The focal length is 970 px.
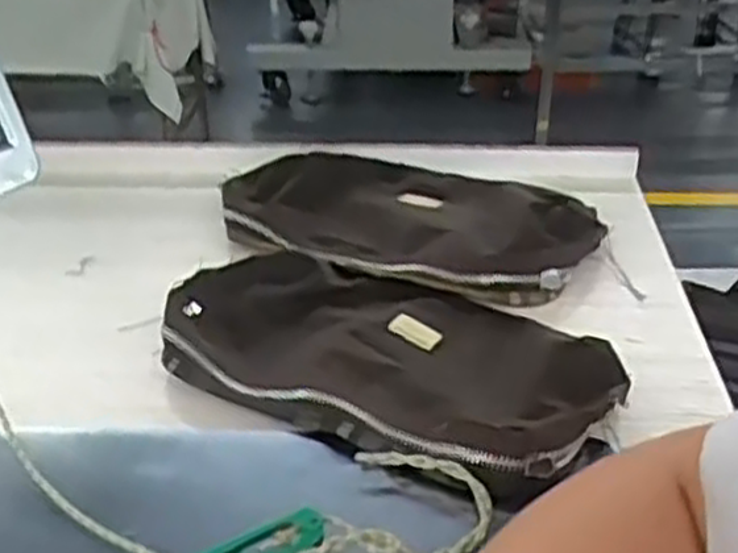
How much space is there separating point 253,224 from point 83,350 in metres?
0.138

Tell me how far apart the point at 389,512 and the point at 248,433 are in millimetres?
87

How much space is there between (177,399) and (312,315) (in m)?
0.100

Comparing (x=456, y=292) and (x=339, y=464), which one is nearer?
(x=339, y=464)

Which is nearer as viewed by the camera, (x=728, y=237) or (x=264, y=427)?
(x=264, y=427)

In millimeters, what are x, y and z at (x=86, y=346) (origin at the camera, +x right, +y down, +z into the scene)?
(-165, 41, 572)

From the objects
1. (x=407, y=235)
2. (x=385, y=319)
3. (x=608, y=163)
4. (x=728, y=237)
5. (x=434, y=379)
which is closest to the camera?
(x=434, y=379)

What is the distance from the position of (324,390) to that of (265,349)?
7.4 cm

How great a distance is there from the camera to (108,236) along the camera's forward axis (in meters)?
0.684

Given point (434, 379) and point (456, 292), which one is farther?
point (456, 292)

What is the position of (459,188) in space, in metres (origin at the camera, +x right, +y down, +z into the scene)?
(0.066, -0.064, 0.706)

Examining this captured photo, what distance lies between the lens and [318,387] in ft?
1.594

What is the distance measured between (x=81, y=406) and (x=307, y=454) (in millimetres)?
146

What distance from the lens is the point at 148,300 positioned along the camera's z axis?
1.944 ft

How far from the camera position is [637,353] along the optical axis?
537 millimetres

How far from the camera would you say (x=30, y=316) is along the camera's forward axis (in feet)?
1.965

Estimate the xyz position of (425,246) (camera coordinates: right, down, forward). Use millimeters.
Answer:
(36, -19, 626)

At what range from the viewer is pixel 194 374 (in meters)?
0.516

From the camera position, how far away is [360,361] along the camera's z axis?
522 mm

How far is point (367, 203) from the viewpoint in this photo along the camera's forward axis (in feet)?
2.256

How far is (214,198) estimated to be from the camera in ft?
2.293

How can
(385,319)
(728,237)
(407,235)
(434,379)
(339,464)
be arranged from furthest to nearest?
1. (728,237)
2. (407,235)
3. (385,319)
4. (434,379)
5. (339,464)

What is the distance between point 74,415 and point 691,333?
354 millimetres
